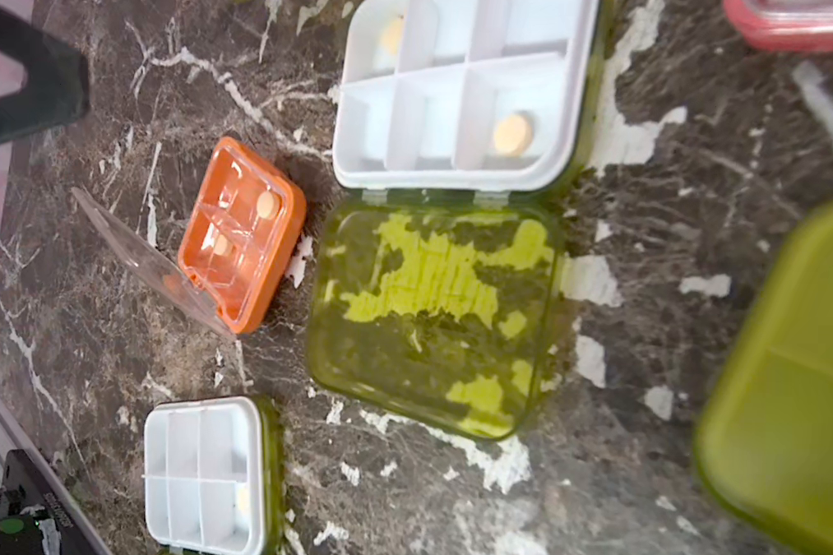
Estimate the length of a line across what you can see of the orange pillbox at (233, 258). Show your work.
Physical span ~ 6.8 cm
Edge pixels: (215, 311), (267, 161)
Span in pixels = sqrt((267 - 215)**2 + (311 - 161)**2) = 159 px
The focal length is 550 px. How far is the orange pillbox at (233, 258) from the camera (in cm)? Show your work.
Depth = focal length * physical span / span in pixels = 550 * 6.8 / 159 = 23.5 cm
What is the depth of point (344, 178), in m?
0.212
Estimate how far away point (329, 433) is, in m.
0.229
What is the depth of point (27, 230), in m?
0.471
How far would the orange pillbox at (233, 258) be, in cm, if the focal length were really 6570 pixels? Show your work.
Depth = focal length * physical span / span in pixels = 6570 * 6.8 / 159 = 281.0 cm
